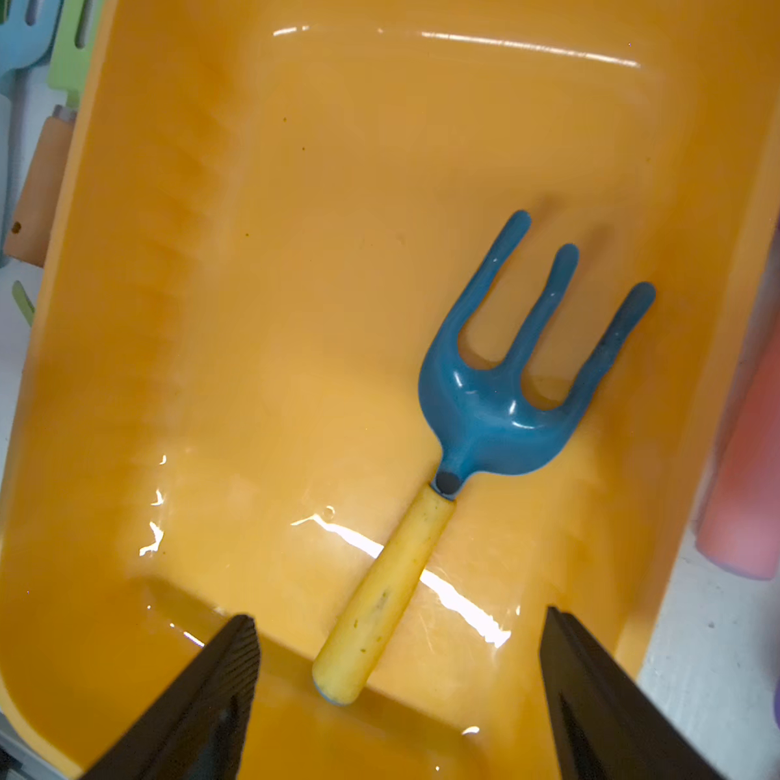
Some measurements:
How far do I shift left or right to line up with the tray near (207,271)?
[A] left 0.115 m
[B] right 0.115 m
A

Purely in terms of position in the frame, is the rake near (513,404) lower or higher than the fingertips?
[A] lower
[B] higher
B

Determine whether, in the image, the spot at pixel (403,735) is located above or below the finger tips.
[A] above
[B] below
B

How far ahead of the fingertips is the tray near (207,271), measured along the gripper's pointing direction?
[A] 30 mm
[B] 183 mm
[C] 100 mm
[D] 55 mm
B

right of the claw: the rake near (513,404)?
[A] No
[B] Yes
B

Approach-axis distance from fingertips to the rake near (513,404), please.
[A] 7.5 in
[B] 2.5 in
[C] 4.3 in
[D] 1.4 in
C

